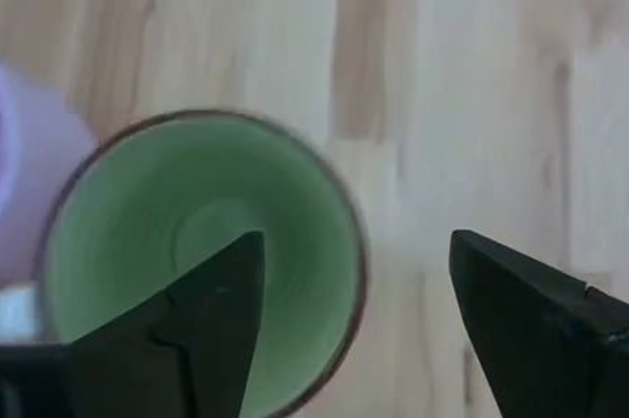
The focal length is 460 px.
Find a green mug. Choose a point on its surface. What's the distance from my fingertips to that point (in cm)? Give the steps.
Where the fingertips would meet: pixel (357, 246), depth ≈ 10.9 cm
Green mug: pixel (202, 177), depth ≈ 15.4 cm
Forward = object depth - fingertip depth = 15.4 - 10.9 = 4.5 cm
Right of the fingertips ≈ -4.7 cm
Down from the fingertips ≈ -1.5 cm
Straight-line distance = √(forward² + right² + down²) = √(4.5² + (-4.7)² + (-1.5)²) = 6.7 cm
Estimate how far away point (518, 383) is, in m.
0.077
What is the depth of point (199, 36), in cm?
23.9
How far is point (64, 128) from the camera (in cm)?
18.1
